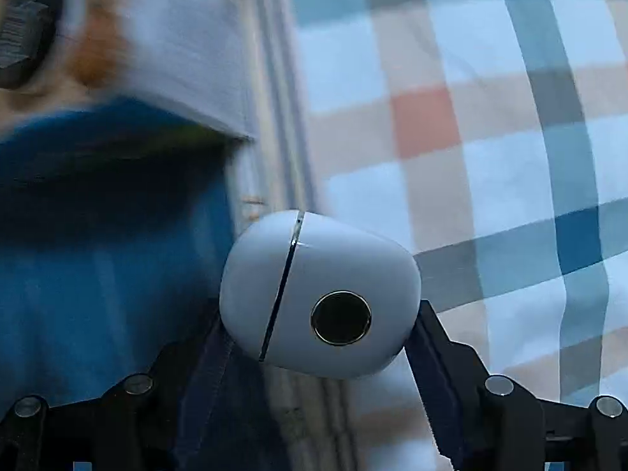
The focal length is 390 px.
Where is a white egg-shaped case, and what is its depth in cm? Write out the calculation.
Position in the image: (320, 294)
Edges: (223, 271), (415, 322)
Size in pixels = √((415 - 223)² + (322 - 271)²) = 199 px
Actual size ≈ 5.3 cm
Distance = focal length · actual size / size in pixels = 390 · 5.3 / 199 = 10.4 cm
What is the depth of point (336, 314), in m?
0.097
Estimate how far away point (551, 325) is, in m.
0.159
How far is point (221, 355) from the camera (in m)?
0.099
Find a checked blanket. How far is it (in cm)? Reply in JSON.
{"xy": [543, 61], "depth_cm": 15.7}
